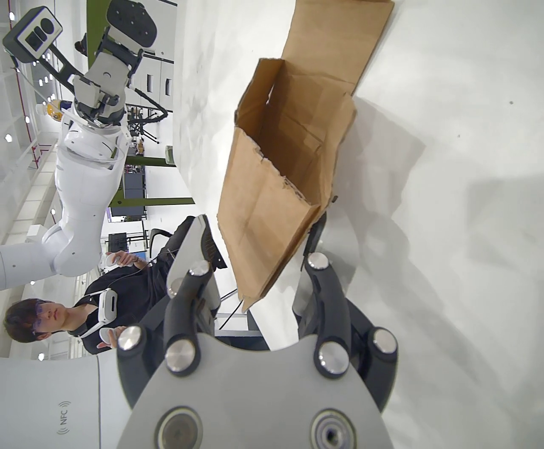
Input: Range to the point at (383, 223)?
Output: About 0.114 m from the camera.
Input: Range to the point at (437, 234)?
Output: About 0.092 m from the camera.
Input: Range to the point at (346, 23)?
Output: About 0.112 m from the camera.
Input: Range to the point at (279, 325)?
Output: About 0.226 m from the camera.
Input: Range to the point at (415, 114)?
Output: About 0.094 m from the camera.
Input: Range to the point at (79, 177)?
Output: About 0.360 m from the camera.
